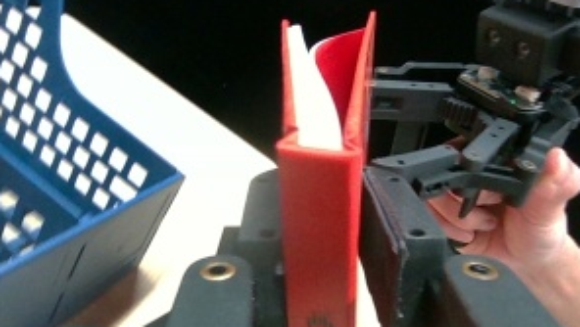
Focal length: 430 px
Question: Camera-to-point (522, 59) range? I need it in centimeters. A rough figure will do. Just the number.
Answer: 22

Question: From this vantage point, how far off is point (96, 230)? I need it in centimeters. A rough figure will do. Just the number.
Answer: 20

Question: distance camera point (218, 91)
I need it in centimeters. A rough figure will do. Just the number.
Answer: 136

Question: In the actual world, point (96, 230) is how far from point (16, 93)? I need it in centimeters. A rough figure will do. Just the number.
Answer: 16

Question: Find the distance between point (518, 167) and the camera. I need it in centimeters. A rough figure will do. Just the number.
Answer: 18

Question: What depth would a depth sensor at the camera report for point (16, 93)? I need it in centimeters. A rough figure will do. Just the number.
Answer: 30

